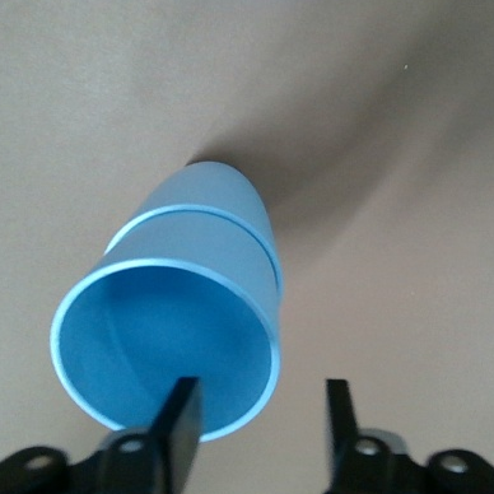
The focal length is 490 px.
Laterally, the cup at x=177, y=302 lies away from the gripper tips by 49 millimeters left.
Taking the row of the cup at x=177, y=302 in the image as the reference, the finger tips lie below it.
